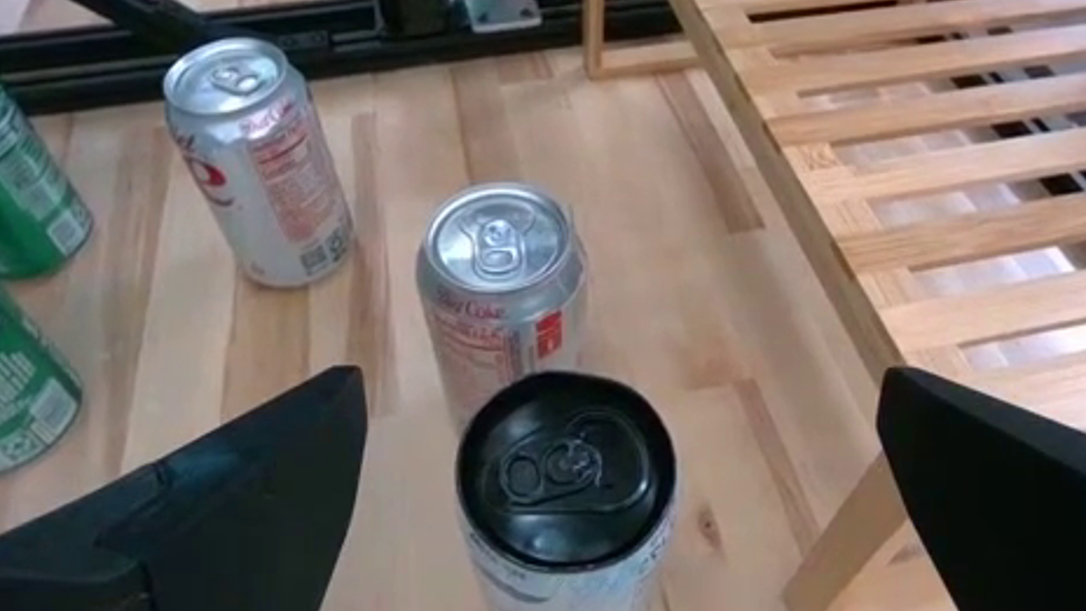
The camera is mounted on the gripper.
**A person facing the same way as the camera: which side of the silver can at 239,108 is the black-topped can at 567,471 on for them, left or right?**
right

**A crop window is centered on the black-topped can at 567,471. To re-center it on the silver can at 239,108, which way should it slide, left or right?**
left

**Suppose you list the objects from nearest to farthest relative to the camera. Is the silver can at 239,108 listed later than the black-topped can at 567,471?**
yes

